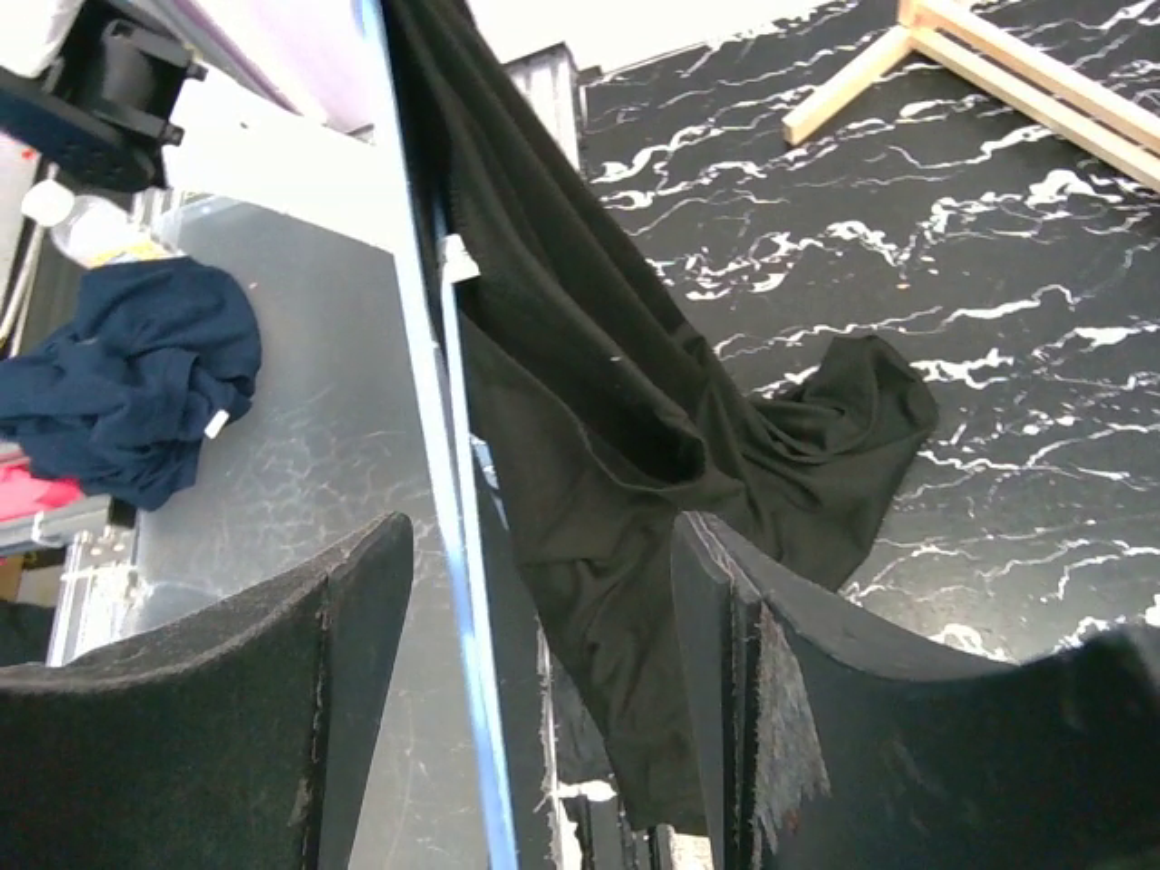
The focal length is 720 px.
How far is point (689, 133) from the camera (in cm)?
65.0
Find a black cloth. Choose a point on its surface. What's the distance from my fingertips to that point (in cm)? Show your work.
Where the fingertips would meet: at (542, 522), depth ≈ 14.9 cm
Black cloth: at (111, 406), depth ≈ 61.4 cm
Ahead = object depth - fingertip depth = 61.4 - 14.9 = 46.5 cm
Right of the fingertips ≈ -40.1 cm
Down from the fingertips ≈ -4.7 cm
Distance = √(ahead² + right² + down²) = √(46.5² + (-40.1)² + (-4.7)²) = 61.6 cm
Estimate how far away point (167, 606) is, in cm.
66.7
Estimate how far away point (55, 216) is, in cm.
68.2
